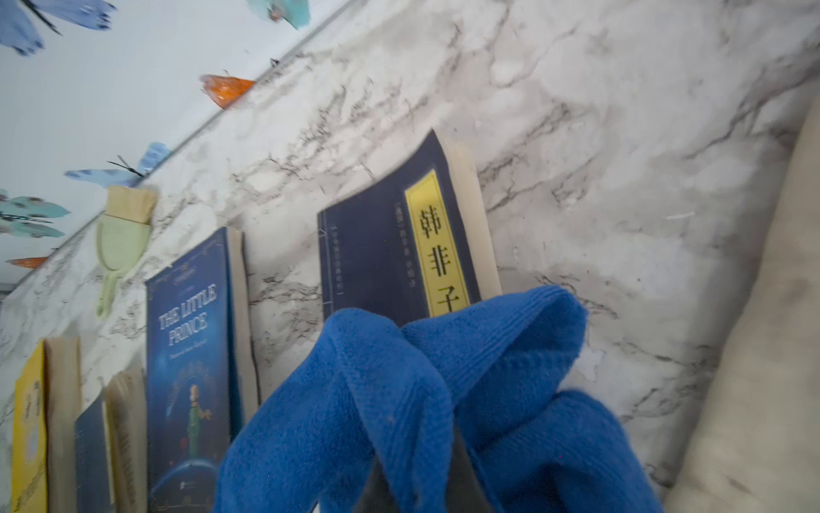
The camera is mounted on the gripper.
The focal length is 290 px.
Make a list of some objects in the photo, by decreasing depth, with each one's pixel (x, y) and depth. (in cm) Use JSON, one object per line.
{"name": "dark blue book", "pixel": [95, 493], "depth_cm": 28.8}
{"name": "dark blue book", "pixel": [201, 390], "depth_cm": 24.5}
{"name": "dark blue book", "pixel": [414, 243], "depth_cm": 17.8}

